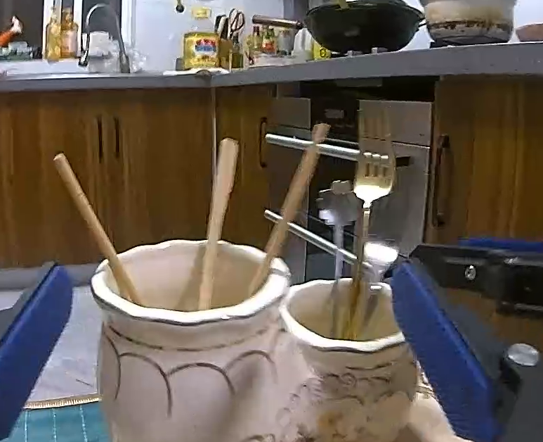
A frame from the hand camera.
### Looking from the camera, how much further away is the spot at pixel x=106, y=205 than the spot at pixel x=251, y=345? Roughly is fine.
about 1324 millimeters

### How far is the smaller jar at x=357, y=377 from me, looking through this camera? Roughly is fine.
about 196 millimeters

### Can you estimate how far the larger jar at x=195, y=374 is from the gold fork at x=371, y=177? Roughly is fine.
about 174 millimeters

### please estimate depth for the larger jar at x=195, y=374
Roughly is fine.
about 154 millimeters

### Taking the spot at pixel x=40, y=418 as the closer one, how much farther is the spot at pixel x=51, y=197? Roughly is fine.
about 1156 millimeters

